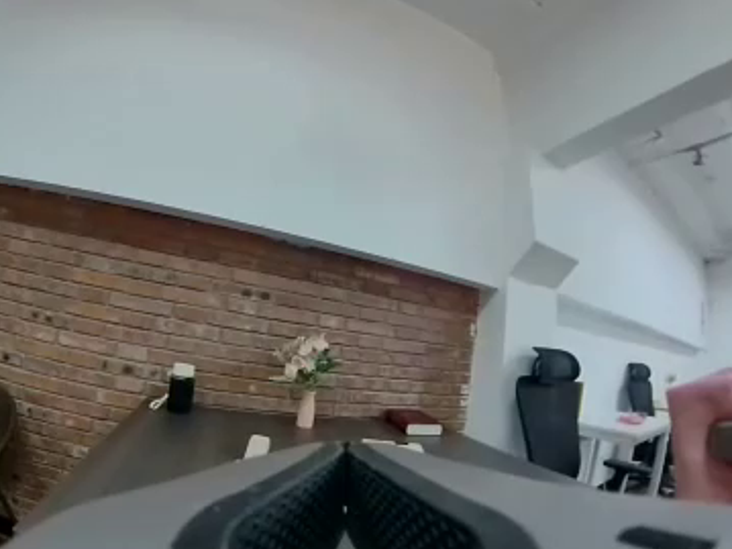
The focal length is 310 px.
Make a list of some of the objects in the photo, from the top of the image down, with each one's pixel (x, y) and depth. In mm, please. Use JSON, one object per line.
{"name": "black office chair", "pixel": [547, 401], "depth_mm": 1207}
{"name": "red book", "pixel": [410, 421], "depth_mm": 1102}

